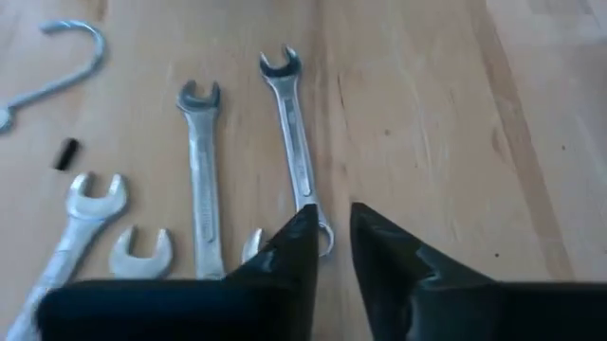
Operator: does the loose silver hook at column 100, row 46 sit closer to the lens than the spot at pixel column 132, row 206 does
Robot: No
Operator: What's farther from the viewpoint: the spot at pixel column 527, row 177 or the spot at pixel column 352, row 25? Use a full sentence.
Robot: Of the two, the spot at pixel column 527, row 177 and the spot at pixel column 352, row 25, the farther is the spot at pixel column 352, row 25.
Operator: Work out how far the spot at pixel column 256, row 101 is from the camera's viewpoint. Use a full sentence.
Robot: From the lens, the spot at pixel column 256, row 101 is about 15.9 centimetres away.
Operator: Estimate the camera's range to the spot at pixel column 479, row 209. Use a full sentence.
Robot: Relative to the camera, the spot at pixel column 479, row 209 sits at a depth of 14.6 centimetres.
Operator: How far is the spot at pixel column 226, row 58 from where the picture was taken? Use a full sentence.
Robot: From the viewpoint of this photo, the spot at pixel column 226, row 58 is 16.8 centimetres away.
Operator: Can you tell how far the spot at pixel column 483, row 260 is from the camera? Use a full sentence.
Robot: Seen from the camera, the spot at pixel column 483, row 260 lies at a depth of 13.7 centimetres.
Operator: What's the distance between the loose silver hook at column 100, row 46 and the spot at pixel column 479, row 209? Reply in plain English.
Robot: Straight-line distance, the loose silver hook at column 100, row 46 to the spot at pixel column 479, row 209: 21.3 centimetres.
